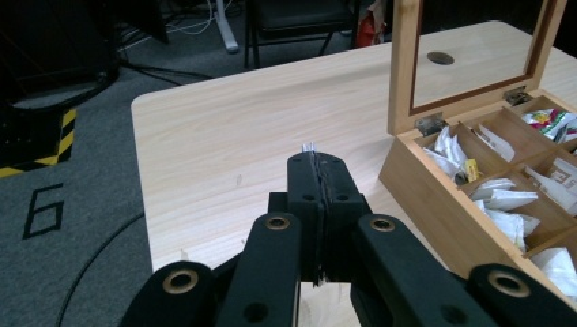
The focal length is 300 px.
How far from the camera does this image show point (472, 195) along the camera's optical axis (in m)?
0.29

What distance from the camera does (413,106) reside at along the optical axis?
312 millimetres

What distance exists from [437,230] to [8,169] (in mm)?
1566

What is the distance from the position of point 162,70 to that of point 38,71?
566 millimetres

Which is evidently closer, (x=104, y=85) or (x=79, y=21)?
(x=79, y=21)

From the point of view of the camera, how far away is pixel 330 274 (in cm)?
8.6

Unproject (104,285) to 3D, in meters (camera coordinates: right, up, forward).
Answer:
(-0.571, -0.376, 0.906)

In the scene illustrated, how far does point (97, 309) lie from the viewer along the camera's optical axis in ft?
2.83

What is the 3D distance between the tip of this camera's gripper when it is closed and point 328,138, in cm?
30.9

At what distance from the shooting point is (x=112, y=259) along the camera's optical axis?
3.142 ft

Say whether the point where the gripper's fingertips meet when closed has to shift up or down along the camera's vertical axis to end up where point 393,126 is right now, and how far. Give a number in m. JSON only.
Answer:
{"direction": "up", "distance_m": 0.048}

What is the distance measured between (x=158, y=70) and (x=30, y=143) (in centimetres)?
69.6

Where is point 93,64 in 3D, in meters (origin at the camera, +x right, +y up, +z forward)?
(-1.008, 0.510, 1.511)

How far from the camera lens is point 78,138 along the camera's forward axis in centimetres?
131.0

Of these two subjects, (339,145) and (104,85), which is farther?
(104,85)

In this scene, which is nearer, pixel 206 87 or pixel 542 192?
pixel 542 192

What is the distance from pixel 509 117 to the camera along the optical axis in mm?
344

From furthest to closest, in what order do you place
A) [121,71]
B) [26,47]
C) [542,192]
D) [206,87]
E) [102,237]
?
[121,71], [26,47], [102,237], [206,87], [542,192]

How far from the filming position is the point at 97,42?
145.4 centimetres

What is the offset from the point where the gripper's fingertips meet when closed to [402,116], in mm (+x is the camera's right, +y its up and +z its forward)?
(110, 57, 197)

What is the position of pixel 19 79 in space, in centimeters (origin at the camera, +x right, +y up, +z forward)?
(-131.5, 41.0, 143.5)

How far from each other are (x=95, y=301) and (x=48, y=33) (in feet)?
4.07

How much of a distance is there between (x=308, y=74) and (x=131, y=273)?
2.759 feet

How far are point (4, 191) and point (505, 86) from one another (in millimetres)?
1564

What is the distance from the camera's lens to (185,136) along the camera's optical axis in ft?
1.35

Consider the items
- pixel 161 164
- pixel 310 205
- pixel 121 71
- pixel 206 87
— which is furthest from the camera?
pixel 121 71

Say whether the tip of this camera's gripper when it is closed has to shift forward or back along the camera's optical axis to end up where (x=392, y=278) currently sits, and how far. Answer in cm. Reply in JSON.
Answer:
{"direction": "back", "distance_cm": 5.8}
